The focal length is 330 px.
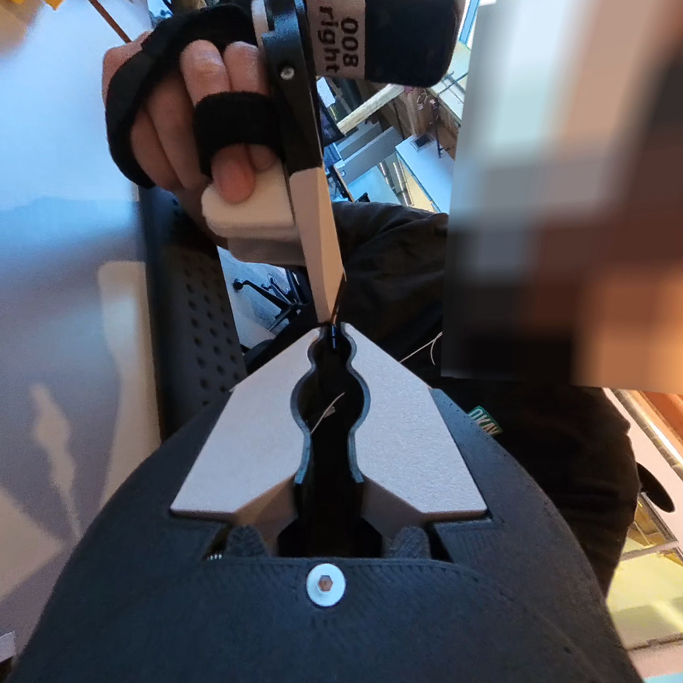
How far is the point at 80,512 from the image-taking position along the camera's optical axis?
6.37 inches

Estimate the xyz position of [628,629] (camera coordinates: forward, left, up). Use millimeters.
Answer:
(3789, -3445, -3480)

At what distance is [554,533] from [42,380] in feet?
0.787

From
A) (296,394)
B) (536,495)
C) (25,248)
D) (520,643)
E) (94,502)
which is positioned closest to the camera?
(520,643)

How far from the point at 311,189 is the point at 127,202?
292mm

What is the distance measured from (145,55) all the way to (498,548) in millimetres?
222

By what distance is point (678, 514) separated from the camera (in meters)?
3.776

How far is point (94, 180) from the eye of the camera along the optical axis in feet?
1.003

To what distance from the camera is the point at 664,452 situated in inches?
149.18

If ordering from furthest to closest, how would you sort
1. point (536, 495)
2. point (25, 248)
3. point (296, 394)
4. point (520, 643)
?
point (25, 248)
point (296, 394)
point (536, 495)
point (520, 643)

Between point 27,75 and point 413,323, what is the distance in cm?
44.5

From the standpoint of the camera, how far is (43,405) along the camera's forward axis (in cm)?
17.3

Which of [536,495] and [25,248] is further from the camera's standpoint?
[25,248]

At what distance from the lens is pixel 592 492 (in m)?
0.312

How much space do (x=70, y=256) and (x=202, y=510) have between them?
0.866 ft

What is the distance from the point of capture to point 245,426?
8.2 centimetres

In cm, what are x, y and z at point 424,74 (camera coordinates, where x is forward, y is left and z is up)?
(19.7, -4.7, 15.2)

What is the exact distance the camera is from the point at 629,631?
376.6cm

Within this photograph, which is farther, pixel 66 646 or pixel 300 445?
pixel 300 445

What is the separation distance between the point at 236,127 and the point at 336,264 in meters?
0.071

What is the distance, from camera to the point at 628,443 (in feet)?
1.104

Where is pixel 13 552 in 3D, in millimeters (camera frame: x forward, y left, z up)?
(133, 142, -92)
